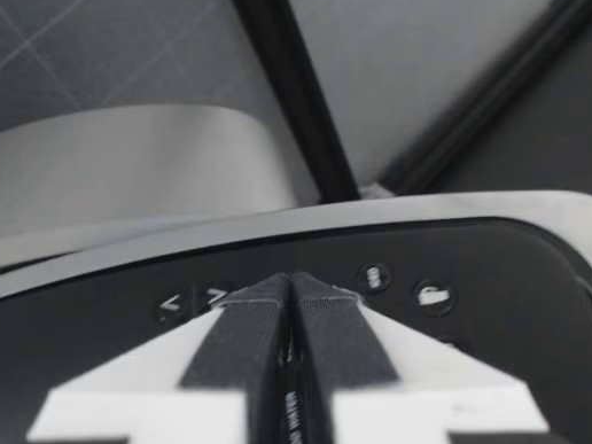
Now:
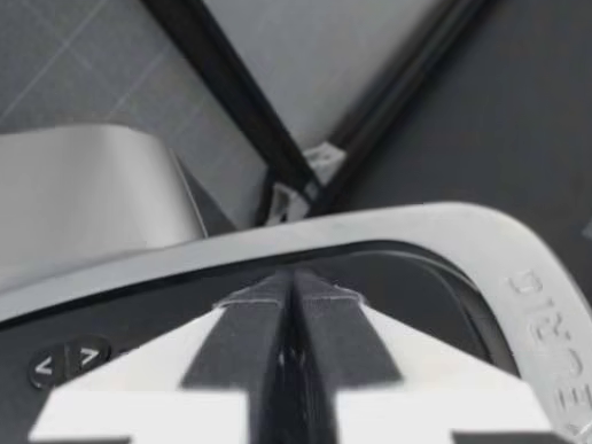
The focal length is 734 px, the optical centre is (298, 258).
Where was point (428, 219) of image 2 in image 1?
[546, 204]
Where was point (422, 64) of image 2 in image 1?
[474, 120]
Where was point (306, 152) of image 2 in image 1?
[358, 186]
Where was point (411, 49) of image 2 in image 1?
[464, 105]
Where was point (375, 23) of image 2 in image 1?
[436, 75]
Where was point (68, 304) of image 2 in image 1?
[194, 251]
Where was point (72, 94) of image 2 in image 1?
[163, 96]
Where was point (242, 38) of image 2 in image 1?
[319, 68]
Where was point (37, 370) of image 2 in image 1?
[162, 306]
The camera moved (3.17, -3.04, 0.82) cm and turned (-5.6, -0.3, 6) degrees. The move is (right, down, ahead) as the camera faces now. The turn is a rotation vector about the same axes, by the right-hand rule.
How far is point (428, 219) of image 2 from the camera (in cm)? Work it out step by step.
In image 1: (546, 204)
Lens distortion: small
Without the rotation = (546, 204) rotated by (5.6, 0.3, -6) degrees = (543, 105)
Disparity in x = 543 - 428 = 115 px
Pixels from centre = 543 - 298 = 245 px
Depth = (focal length * move right - pixels from centre * move ahead) / disparity = (734 * 3.17 - 245 * 0.82) / 115 = (2326.78 - 200.9) / 115 = 2125.88 / 115 = 18.5 cm
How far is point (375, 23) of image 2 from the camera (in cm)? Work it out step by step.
In image 1: (436, 75)
Lens distortion: small
Without the rotation = (436, 75) rotated by (5.6, 0.3, -6) degrees = (420, -18)
Disparity in x = 420 - 375 = 45 px
Pixels from centre = 420 - 298 = 122 px
Depth = (focal length * move right - pixels from centre * move ahead) / disparity = (734 * 3.17 - 122 * 0.82) / 45 = (2326.78 - 100.04) / 45 = 2226.74 / 45 = 49.5 cm
